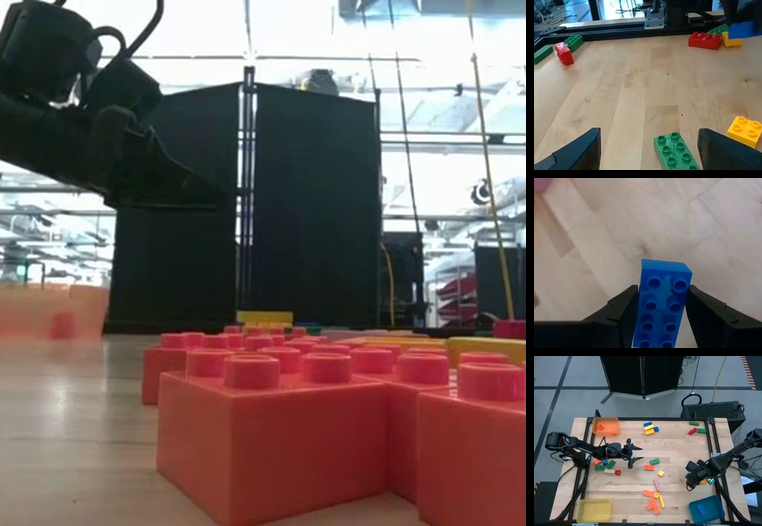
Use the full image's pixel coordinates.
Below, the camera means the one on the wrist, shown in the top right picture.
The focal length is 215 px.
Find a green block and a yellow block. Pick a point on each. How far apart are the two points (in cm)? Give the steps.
Green block: pixel (677, 161), depth ≈ 22.3 cm
Yellow block: pixel (745, 130), depth ≈ 24.5 cm
Gap across the image ≈ 9.0 cm
Depth gap = 24.5 - 22.3 = 2.2 cm
Total distance = √(gap across the image² + depth gap²) = √(9.0² + 2.2²) = 9.3 cm
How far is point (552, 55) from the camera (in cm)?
53.4
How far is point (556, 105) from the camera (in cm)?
36.1
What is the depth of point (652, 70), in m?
0.417
